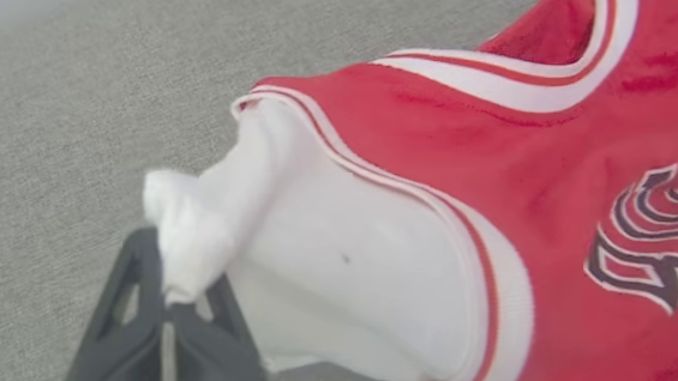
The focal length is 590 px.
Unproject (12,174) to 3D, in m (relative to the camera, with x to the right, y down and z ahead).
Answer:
(-0.162, -0.008, 0.268)

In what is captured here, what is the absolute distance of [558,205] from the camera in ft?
0.77

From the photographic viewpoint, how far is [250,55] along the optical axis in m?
0.31

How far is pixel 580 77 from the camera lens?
27.3 cm

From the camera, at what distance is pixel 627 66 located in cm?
28.0

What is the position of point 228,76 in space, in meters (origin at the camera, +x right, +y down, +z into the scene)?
(-0.057, -0.060, 0.303)

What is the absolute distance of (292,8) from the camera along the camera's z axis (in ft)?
1.10

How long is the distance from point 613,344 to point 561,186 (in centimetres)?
5.8

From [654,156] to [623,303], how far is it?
6.0 cm

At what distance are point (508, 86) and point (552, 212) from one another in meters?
0.06

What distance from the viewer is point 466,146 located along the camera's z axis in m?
0.24

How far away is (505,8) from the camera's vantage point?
1.082ft

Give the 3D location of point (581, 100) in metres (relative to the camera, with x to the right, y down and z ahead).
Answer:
(0.096, -0.037, 0.268)

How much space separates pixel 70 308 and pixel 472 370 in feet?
0.54

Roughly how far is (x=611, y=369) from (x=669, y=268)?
0.04 m

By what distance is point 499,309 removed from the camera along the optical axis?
0.15 metres

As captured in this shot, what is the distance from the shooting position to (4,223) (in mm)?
252
